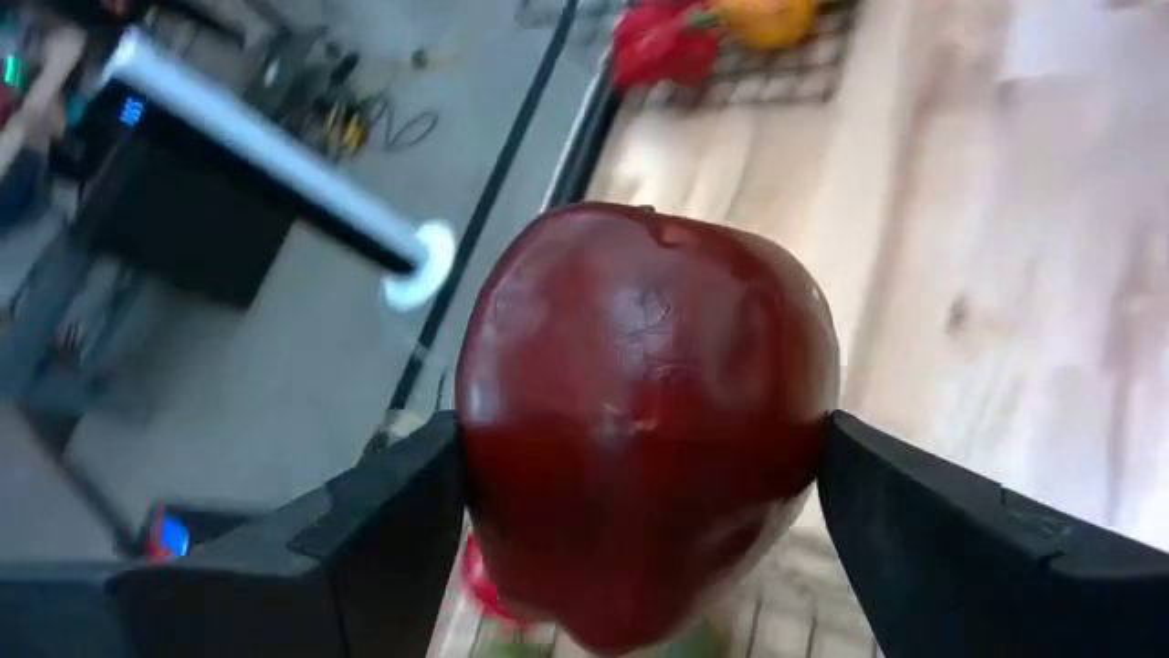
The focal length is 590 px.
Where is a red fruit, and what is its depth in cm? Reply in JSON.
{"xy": [651, 357], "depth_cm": 8.5}
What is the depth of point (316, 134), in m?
2.69
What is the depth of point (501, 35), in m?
2.24
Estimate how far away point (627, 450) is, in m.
0.09
